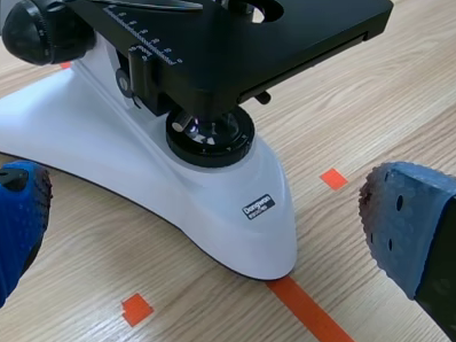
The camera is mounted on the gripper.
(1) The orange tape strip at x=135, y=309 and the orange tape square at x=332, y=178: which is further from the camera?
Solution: orange tape square
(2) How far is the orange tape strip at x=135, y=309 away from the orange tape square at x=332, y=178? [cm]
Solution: 21.5
